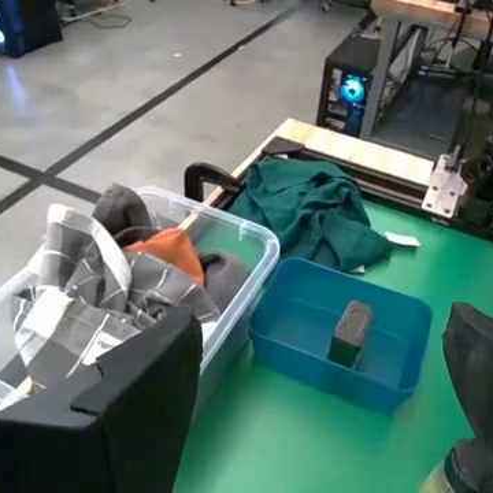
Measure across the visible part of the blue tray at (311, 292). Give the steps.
Real span ≈ 13.5 cm
Edge pixels: (321, 388), (359, 279)
Apparent span = √((359 − 321)² + (388 − 279)²) = 115 px
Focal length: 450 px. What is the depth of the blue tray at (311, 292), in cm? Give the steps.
Distance from the camera = focal length × real span / apparent span = 450 × 13.5 / 115 = 52.8 cm
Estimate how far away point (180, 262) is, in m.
0.429
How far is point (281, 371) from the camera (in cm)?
50.0
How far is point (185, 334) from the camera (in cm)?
8.9
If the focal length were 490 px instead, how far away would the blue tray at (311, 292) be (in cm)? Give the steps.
Distance from the camera = focal length × real span / apparent span = 490 × 13.5 / 115 = 57.5 cm
